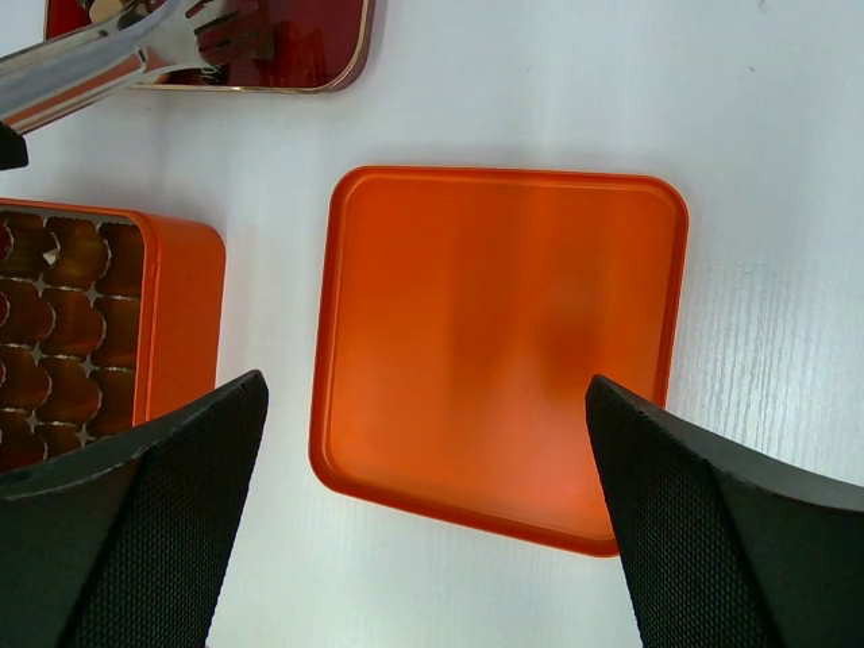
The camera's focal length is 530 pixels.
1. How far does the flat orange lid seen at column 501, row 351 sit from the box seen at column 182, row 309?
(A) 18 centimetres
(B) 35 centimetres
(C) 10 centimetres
A
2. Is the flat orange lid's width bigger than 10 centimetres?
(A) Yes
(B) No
A
